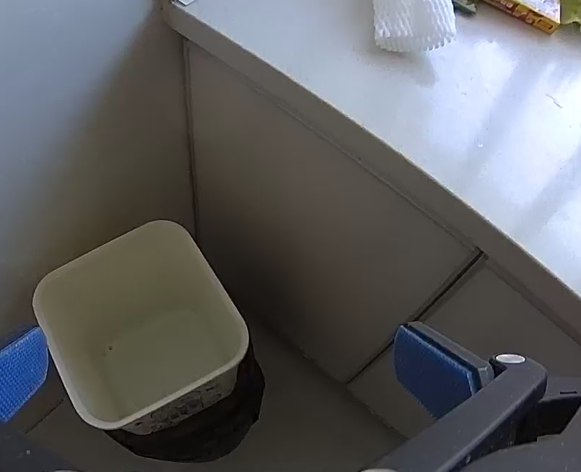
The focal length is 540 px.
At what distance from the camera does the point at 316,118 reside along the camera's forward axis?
0.49 metres

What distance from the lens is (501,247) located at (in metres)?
0.43

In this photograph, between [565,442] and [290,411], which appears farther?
[290,411]

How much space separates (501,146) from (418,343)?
40.1 cm

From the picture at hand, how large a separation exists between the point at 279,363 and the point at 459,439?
929 mm

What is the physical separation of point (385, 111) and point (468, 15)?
0.21m

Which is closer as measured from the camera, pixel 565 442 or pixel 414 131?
pixel 565 442

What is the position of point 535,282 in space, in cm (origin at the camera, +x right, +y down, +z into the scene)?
(21.6, 4.3, 43.2)

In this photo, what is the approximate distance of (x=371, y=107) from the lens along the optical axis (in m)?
0.47

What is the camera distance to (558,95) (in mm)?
521

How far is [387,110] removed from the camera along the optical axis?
1.549 feet

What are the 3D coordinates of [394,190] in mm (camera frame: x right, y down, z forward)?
(97, -42, 487)

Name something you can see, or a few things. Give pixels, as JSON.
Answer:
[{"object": "cream bin", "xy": [143, 326]}]

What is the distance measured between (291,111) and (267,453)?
0.65 meters

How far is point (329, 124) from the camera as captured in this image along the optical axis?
48.4 centimetres

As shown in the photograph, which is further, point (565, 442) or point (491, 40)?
point (491, 40)

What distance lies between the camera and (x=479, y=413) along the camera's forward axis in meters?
0.08

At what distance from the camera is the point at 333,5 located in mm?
531
